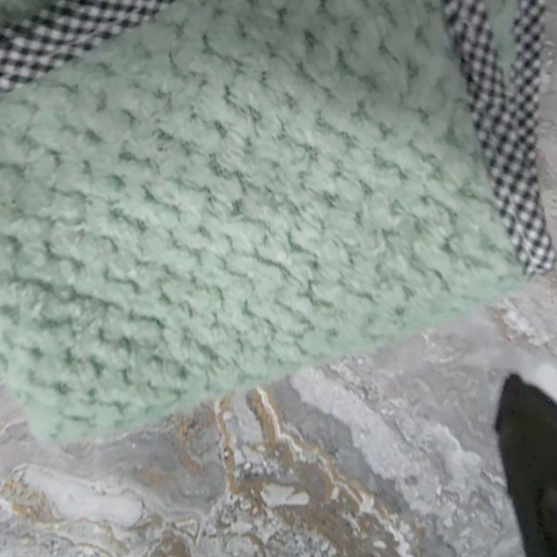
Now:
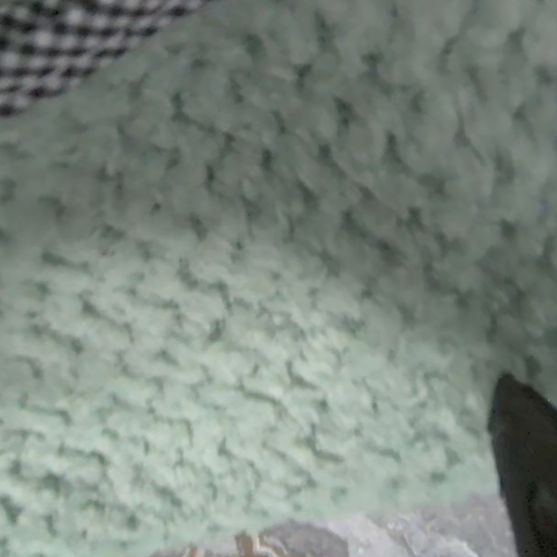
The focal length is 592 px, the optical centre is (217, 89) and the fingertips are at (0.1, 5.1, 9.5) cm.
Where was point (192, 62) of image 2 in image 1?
[213, 11]
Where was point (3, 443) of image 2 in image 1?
[92, 314]
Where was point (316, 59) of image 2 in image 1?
[289, 2]
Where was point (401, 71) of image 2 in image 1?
[341, 6]
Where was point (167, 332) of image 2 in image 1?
[203, 210]
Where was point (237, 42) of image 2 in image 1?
out of view
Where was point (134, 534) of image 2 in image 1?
[185, 383]
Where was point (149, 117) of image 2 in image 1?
[188, 50]
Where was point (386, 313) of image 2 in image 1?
[352, 186]
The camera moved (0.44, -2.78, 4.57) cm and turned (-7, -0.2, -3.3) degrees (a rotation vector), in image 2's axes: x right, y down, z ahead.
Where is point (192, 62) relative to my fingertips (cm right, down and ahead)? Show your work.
Same point in image 1: (213, 11)
Lens distortion: small
Corrected for the turn = (213, 11) rotated by (7, 0.2, 3.3) degrees = (222, -64)
Disparity in y = -64 - 62 = -126 px
Pixels from centre = -64 - 89 = -153 px
Depth = (focal length · move down - pixels from centre · move ahead) / disparity = (592 · (-2.78) - (-153) · 4.57) / (-126) = (-1645.76 - (-699.21)) / (-126) = -946.55 / (-126) = 7.5 cm
Right of the camera = (x - centre x) · depth / focal length = (192 - 217) · 7.5 / 592 = -0.3 cm
Down from the camera = (y - centre y) · depth / focal length = (62 - 89) · 7.5 / 592 = -0.3 cm
Offset = (right, down, depth) - fingertips = (-0.3, -0.3, 7.5) - (0.1, 5.1, 9.5) = (-0.4, -5.4, -2.0) cm
Would closing now pinch that exact spot? no
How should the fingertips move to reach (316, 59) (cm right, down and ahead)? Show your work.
Same point in image 1: (289, 2)
Lens distortion: small
Corrected for the turn = (289, 2) rotated by (7, 0.2, 3.3) degrees = (300, -69)
Disparity in y = -69 - 59 = -128 px
Pixels from centre = -69 - 89 = -158 px
Depth = (focal length · move down - pixels from centre · move ahead) / disparity = (592 · (-2.78) - (-158) · 4.57) / (-128) = (-1645.76 - (-722.06)) / (-128) = -923.7 / (-128) = 7.2 cm
Right of the camera = (x - centre x) · depth / focal length = (316 - 217) · 7.2 / 592 = 1.2 cm
Down from the camera = (y - centre y) · depth / focal length = (59 - 89) · 7.2 / 592 = -0.4 cm
Offset = (right, down, depth) - fingertips = (1.2, -0.4, 7.2) - (0.1, 5.1, 9.5) = (1.1, -5.5, -2.3) cm
Would closing now pinch that exact spot? no
